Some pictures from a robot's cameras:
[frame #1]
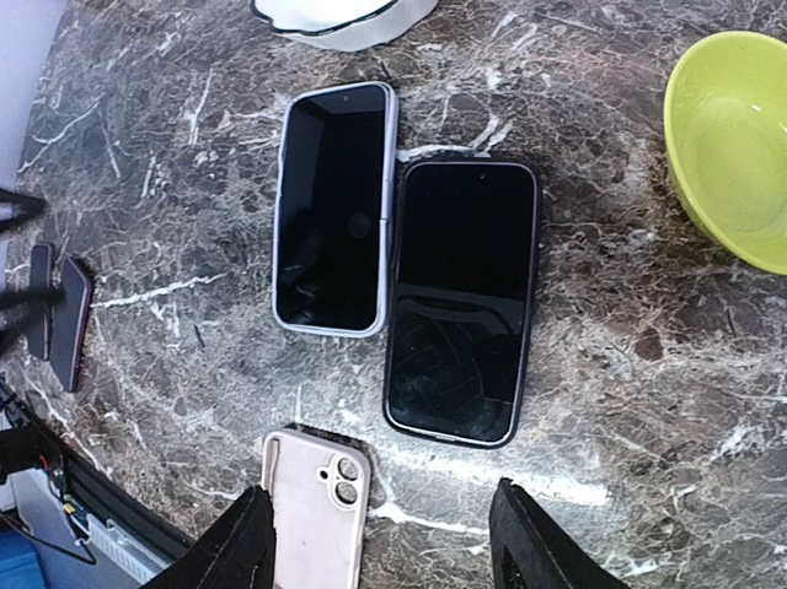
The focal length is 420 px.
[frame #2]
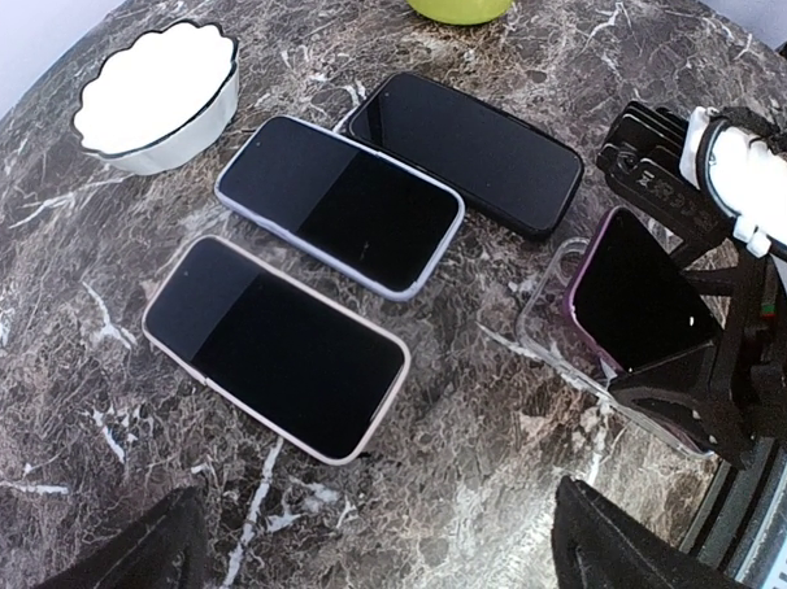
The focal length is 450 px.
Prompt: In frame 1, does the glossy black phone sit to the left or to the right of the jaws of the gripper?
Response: Left

